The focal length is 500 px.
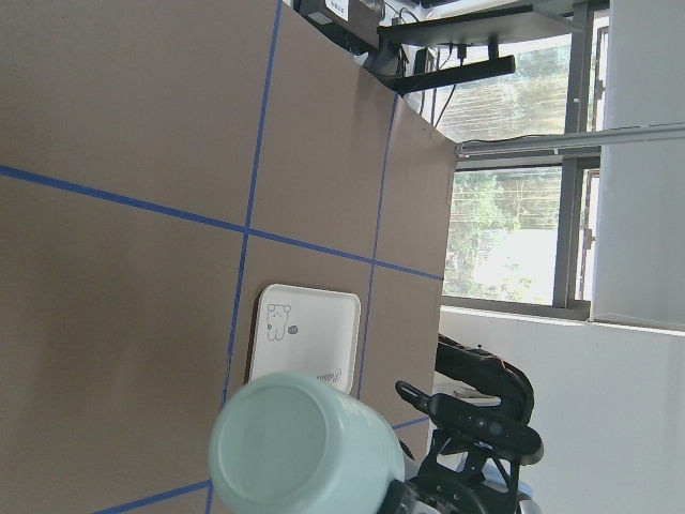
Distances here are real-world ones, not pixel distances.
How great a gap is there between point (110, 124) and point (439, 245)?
3.229ft

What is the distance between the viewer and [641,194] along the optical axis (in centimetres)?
223.7

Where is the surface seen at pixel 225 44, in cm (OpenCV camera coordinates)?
(-17.8, -32.6, 75.3)

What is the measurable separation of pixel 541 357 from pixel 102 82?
209.9cm

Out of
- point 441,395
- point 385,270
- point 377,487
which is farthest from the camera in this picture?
point 385,270

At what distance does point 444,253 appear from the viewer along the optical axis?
1448 millimetres

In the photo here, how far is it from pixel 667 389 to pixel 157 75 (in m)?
2.107

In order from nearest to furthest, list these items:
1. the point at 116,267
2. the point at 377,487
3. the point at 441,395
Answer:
the point at 377,487 → the point at 441,395 → the point at 116,267

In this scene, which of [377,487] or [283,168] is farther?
[283,168]

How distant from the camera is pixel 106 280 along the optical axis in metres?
0.622

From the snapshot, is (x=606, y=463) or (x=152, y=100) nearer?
(x=152, y=100)

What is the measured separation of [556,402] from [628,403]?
278mm

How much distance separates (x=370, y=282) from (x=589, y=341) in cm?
142.5

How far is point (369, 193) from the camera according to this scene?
1106 mm

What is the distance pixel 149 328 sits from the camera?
67.5 centimetres

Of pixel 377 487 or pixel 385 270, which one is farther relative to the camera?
pixel 385 270

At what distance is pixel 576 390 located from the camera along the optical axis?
2.110m

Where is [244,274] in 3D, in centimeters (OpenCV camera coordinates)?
(-16.0, 2.5, 81.3)

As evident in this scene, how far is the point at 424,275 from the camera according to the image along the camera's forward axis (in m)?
1.348

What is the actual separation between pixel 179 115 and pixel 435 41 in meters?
0.676

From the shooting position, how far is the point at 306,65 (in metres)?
0.907

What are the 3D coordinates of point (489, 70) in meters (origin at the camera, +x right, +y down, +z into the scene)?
(0.351, -0.451, 1.184)

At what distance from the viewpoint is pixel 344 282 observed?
1044 millimetres
